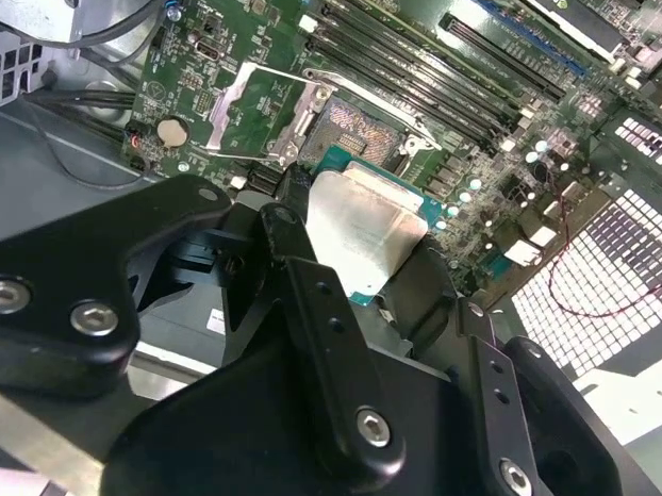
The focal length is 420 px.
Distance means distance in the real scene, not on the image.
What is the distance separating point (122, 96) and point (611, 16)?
0.316 meters

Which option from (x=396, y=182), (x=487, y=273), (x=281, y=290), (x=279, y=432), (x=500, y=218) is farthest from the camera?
(x=487, y=273)

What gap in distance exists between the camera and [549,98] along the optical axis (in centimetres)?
26.6

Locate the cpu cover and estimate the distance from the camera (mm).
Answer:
(222, 109), 234 mm

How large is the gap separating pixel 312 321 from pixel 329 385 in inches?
0.54

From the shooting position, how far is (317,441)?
0.062 meters

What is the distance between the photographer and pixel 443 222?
32.6 centimetres

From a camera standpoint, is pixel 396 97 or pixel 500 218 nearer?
pixel 396 97

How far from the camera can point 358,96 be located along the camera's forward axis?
27.5 centimetres

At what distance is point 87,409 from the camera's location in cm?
5.7

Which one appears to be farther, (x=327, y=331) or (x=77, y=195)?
(x=77, y=195)

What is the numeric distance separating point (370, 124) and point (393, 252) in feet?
0.526

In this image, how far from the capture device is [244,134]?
29.5 centimetres

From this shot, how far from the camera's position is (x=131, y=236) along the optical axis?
0.255ft

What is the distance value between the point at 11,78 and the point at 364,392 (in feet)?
0.986

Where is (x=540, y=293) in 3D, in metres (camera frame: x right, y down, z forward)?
(0.151, 0.033, 0.304)

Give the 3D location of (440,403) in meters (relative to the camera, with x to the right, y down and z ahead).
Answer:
(0.022, 0.031, 0.084)

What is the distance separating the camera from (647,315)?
22.8cm
